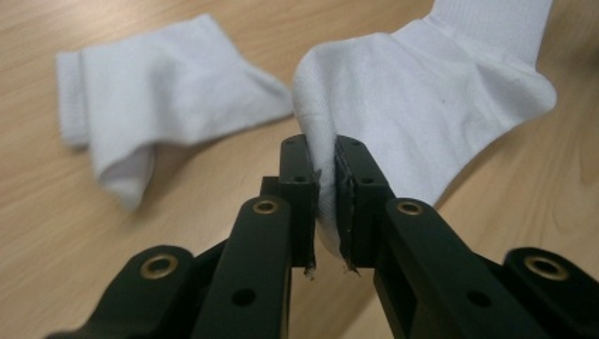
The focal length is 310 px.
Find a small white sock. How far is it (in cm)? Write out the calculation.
Location: (165, 86)
Endpoints: (72, 146), (234, 47)
Apparent span = √((234 − 72)² + (146 − 47)²) = 190 px
Real span ≈ 11.0 cm
Depth = focal length × real span ÷ apparent span = 310 × 11.0 ÷ 190 = 17.9 cm
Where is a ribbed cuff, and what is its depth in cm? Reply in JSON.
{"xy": [500, 23], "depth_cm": 19.9}
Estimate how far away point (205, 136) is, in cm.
17.3
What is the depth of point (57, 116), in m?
0.175
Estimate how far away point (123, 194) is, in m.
0.140
